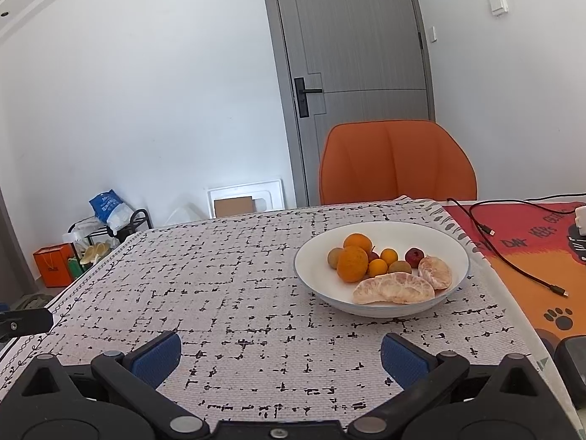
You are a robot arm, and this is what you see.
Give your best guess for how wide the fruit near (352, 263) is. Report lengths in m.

The fruit near (352, 263): about 0.036 metres.

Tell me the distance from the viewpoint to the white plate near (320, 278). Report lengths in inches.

14.6 inches, roughly.

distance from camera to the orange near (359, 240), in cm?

The orange near (359, 240) sits about 39.6 centimetres away.

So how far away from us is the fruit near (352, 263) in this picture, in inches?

13.8 inches from the camera.

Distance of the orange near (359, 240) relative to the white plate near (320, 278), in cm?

Approximately 7.7 centimetres.

